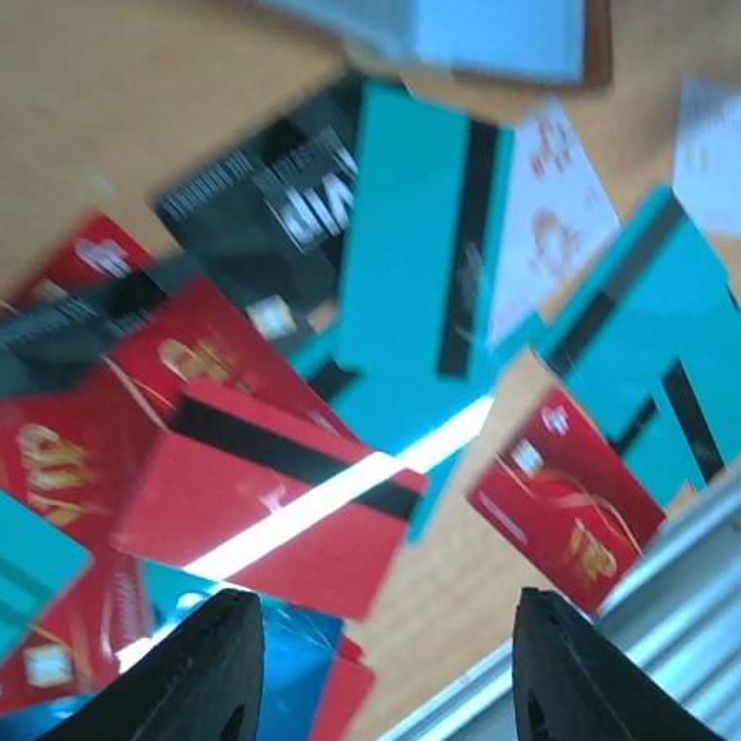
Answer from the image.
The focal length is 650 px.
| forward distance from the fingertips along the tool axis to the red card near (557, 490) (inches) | 5.3 |
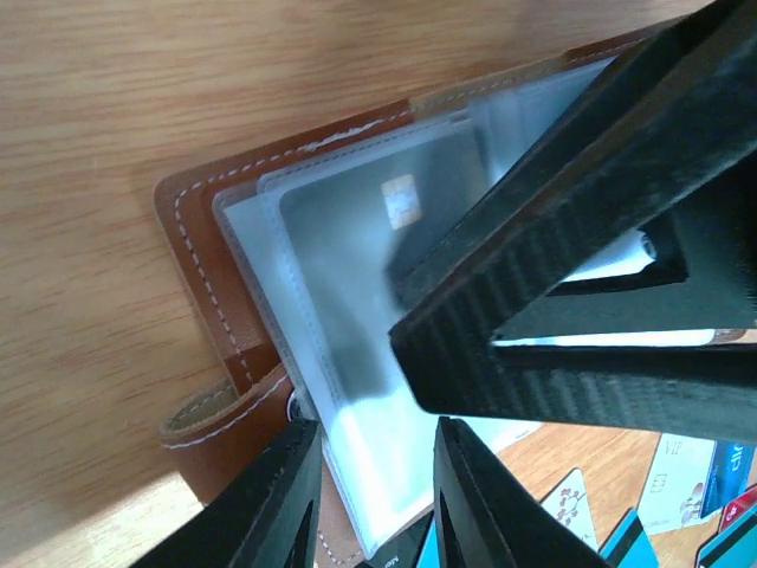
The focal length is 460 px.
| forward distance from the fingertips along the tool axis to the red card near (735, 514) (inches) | 4.6 |
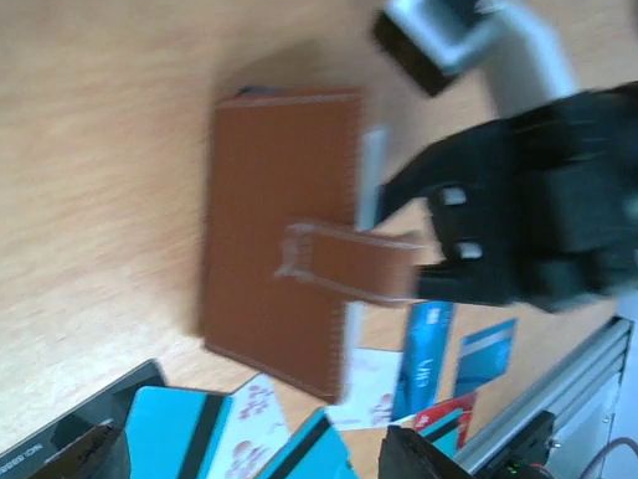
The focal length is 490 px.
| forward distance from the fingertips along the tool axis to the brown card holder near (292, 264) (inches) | 3.5 |
